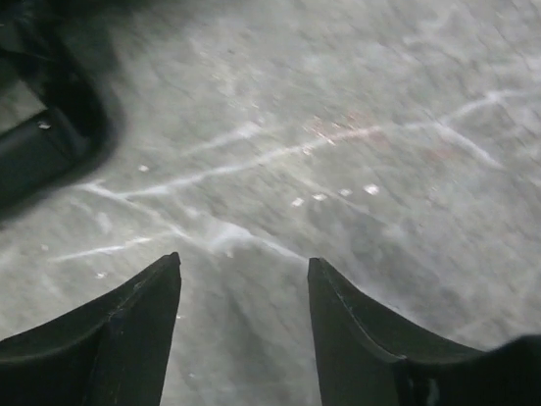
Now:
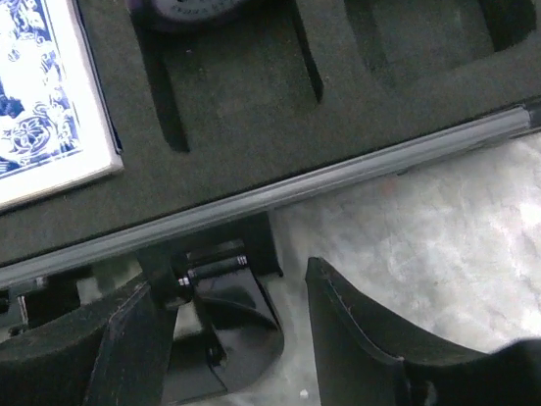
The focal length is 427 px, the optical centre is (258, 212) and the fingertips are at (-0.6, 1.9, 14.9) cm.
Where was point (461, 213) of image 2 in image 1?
out of view
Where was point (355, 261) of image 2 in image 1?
[165, 48]
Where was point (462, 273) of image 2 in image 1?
[251, 39]
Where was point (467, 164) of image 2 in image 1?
out of view
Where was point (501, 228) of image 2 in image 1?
out of view
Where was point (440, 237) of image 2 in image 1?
[228, 14]
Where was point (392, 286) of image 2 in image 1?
[197, 63]
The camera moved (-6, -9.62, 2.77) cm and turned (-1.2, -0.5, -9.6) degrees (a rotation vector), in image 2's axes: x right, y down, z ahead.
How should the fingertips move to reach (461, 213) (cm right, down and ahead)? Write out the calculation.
Match in image 1: out of view, so can't triangulate
Estimated depth ≈ 14.7 cm
Right of the camera = (x − centre x) × depth / focal length = (461 − 258) × 14.7 / 427 = 7.0 cm
Down from the camera = (y − centre y) × depth / focal length = (213 − 212) × 14.7 / 427 = 0.0 cm
Offset = (right, down, depth) − fingertips = (7.0, 0.0, 14.7) − (-0.6, 1.9, 14.9) = (7.6, -1.9, -0.2) cm
Between the fingers? no
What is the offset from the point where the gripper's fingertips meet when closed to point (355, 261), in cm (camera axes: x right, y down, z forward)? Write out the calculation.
Match in image 1: (165, 48)
Lens distortion: small
With the camera's turn undone = (165, 48) rotated by (1.2, 0.5, 9.6) degrees = (198, 25)
Shift in y = 25 − 261 = -236 px
Pixels from centre = 25 − 212 = -187 px
Depth = (focal length × move down − pixels from centre × move ahead) / shift = (427 × (-9.62) − (-187) × 2.77) / (-236) = (-4107.74 − (-517.99)) / (-236) = -3589.75 / (-236) = 15.2 cm
Right of the camera = (x − centre x) × depth / focal length = (355 − 258) × 15.2 / 427 = 3.5 cm
Down from the camera = (y − centre y) × depth / focal length = (261 − 212) × 15.2 / 427 = 1.7 cm
Offset = (right, down, depth) − fingertips = (3.5, 1.7, 15.2) − (-0.6, 1.9, 14.9) = (4.1, -0.2, 0.3) cm
Between the fingers? maybe
